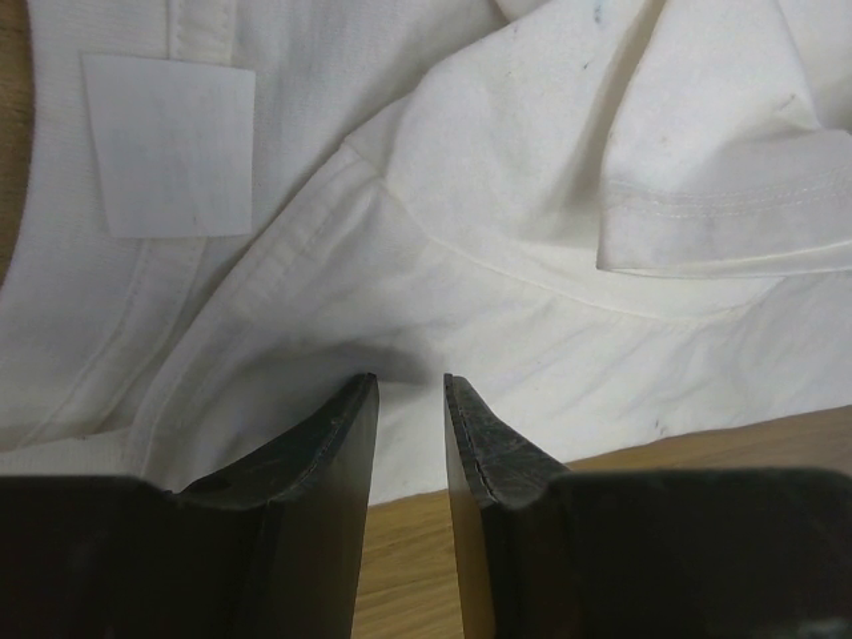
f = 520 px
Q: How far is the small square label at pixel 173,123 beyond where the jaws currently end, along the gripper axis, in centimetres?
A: 0.5 cm
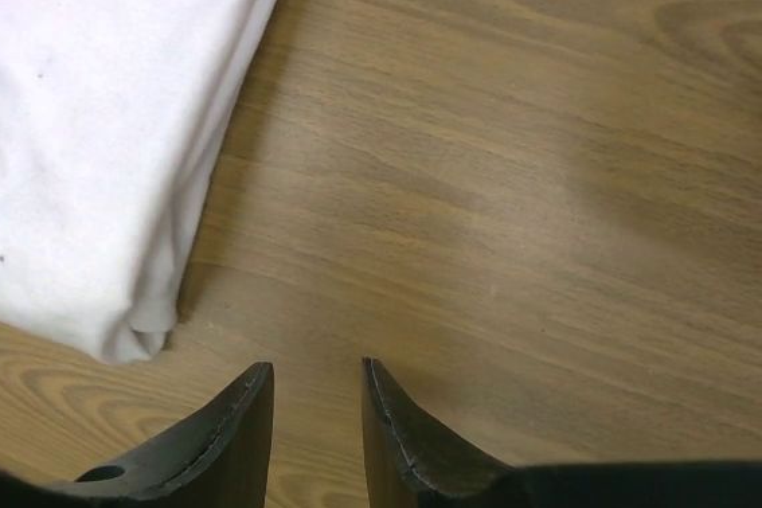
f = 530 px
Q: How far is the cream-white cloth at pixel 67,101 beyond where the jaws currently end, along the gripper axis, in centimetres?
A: 9.3 cm
